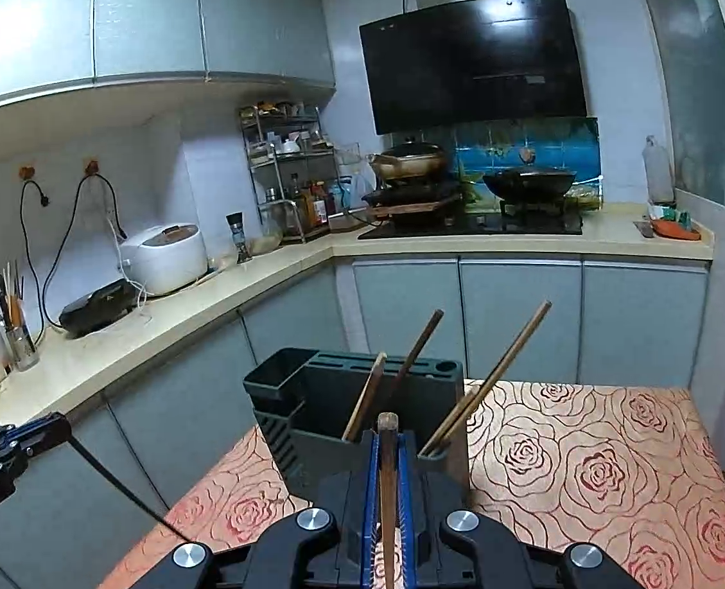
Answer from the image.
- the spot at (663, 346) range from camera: 896 mm.
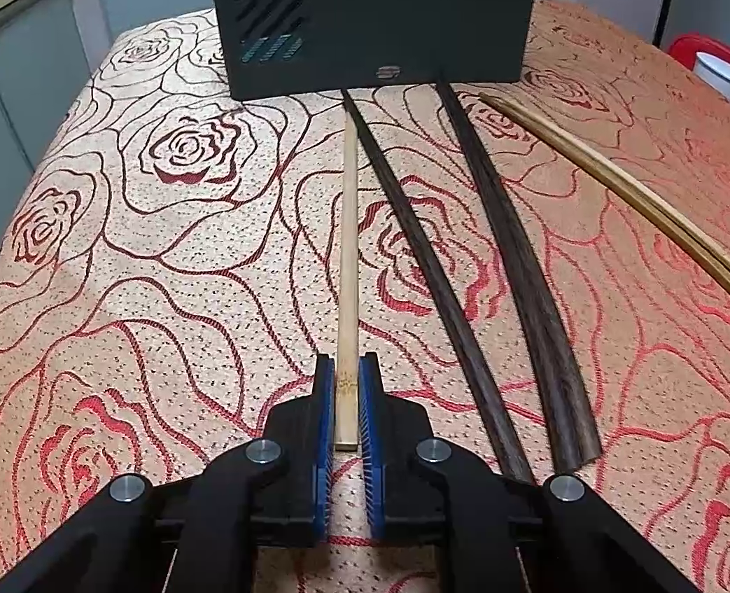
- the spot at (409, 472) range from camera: 81 mm.
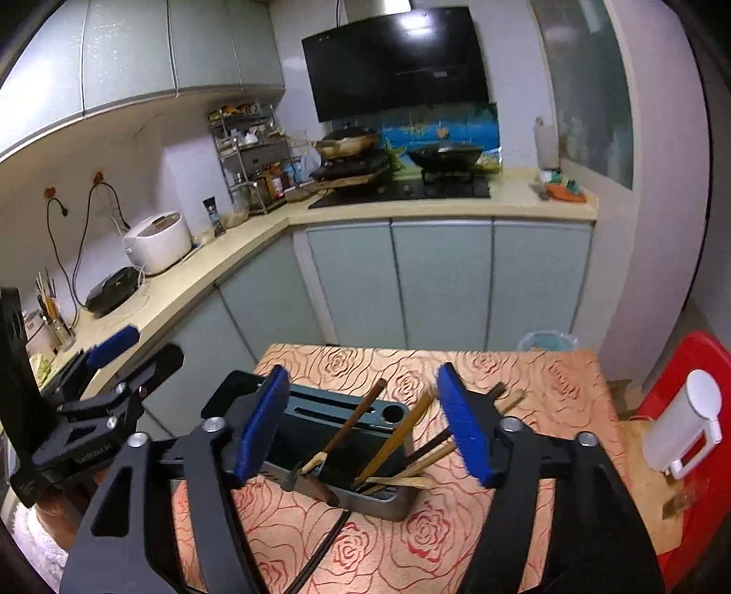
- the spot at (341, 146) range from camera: 1042 mm.
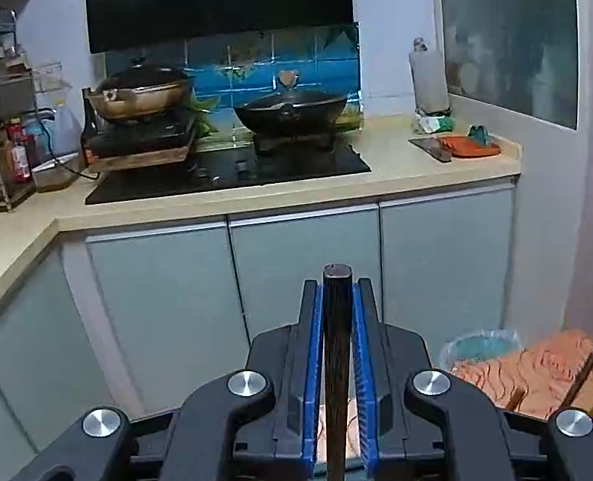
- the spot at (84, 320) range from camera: 1165 mm.
